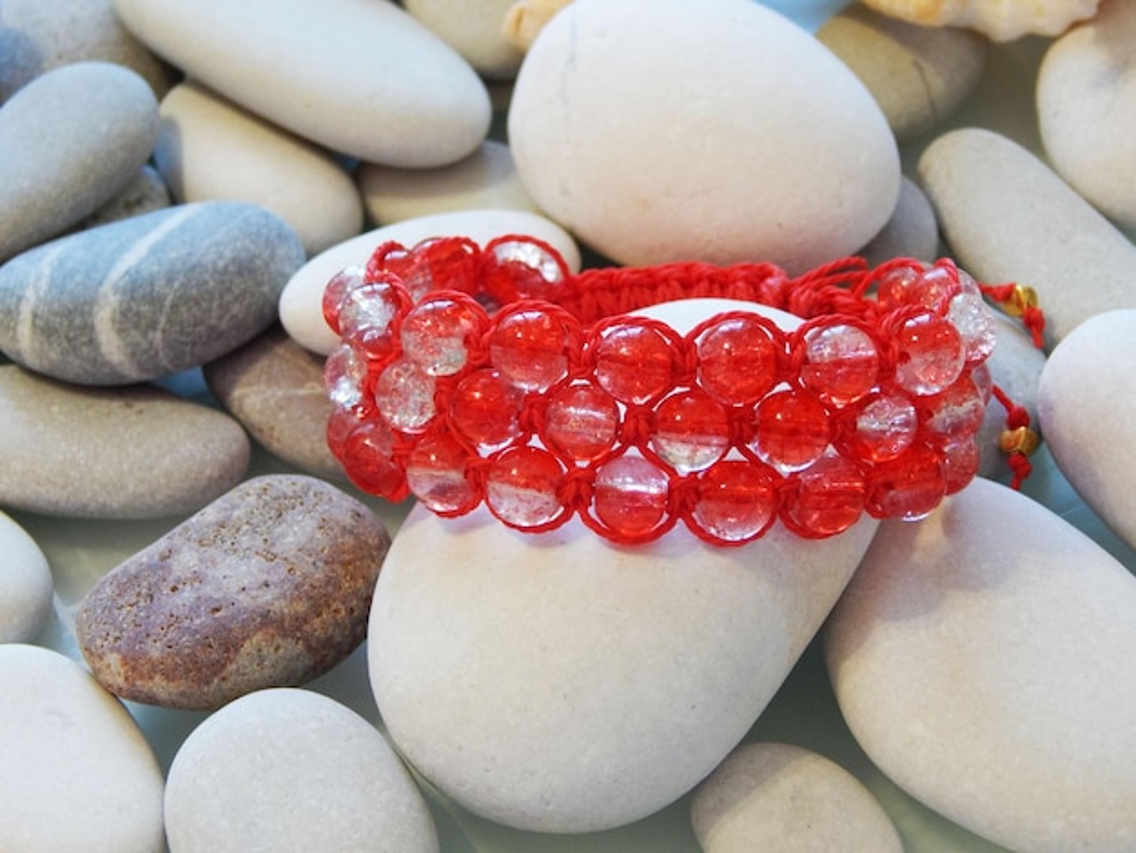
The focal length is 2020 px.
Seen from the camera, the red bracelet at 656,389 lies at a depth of 0.190 meters.
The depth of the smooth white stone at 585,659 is 0.187 meters.
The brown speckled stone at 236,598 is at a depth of 0.199 meters.
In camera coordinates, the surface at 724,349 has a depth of 0.189 meters.
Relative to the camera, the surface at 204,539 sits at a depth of 0.205 meters.
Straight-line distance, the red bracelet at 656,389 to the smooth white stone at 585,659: 0.026 meters.
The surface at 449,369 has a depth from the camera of 0.195 meters.
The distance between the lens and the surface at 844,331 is 0.189 meters.
